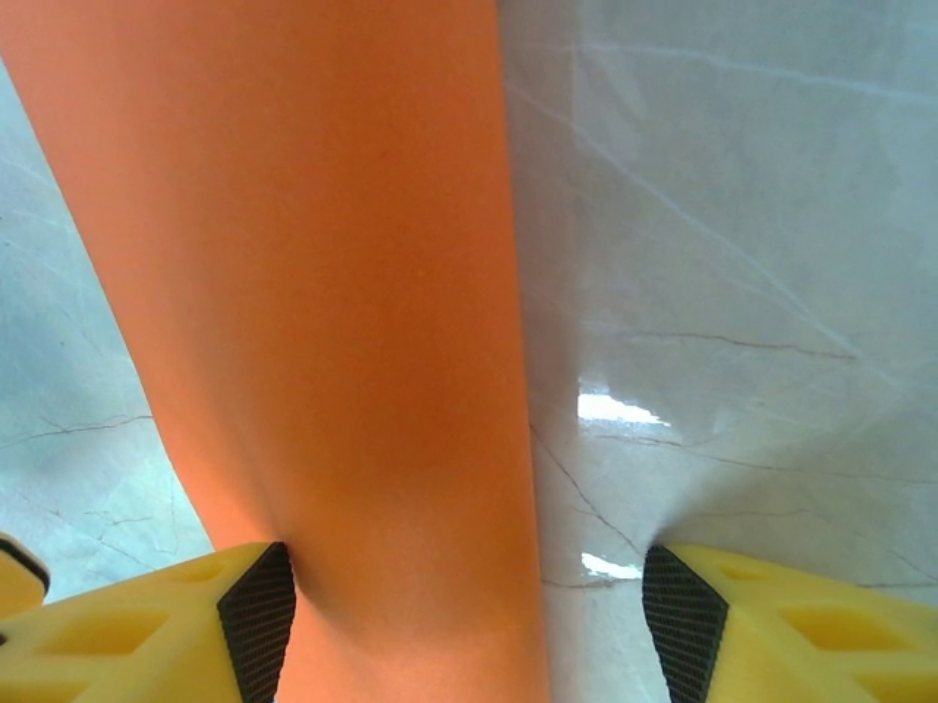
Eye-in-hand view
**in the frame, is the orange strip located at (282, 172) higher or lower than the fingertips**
Higher

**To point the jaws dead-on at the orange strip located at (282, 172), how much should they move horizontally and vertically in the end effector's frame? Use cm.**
Left: 2.3 centimetres, up: 6.2 centimetres

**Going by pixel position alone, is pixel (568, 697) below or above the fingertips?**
Below

